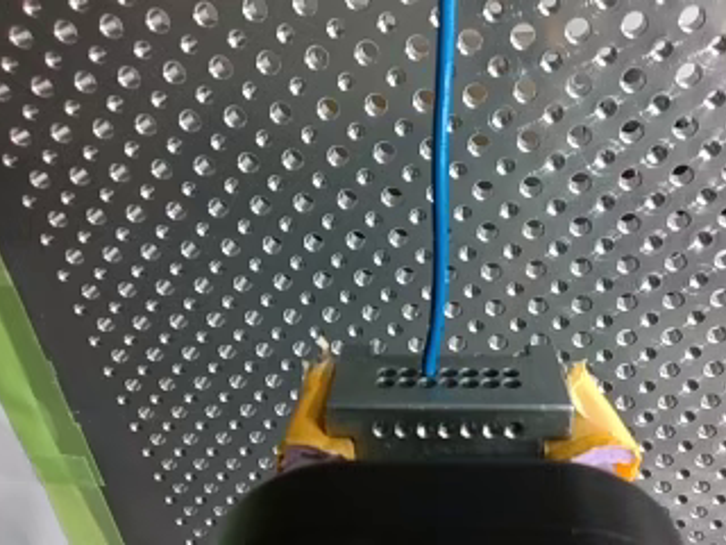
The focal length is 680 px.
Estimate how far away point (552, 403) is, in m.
0.111
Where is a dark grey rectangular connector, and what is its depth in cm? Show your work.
Position in the image: (479, 412)
Edges: (327, 404), (570, 404)
Size in pixels = 570 - 327 = 243 px
Real size ≈ 4.0 cm
Depth = focal length × real size / size in pixels = 680 × 4.0 / 243 = 11.2 cm
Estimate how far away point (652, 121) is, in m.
0.268
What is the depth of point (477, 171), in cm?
28.6
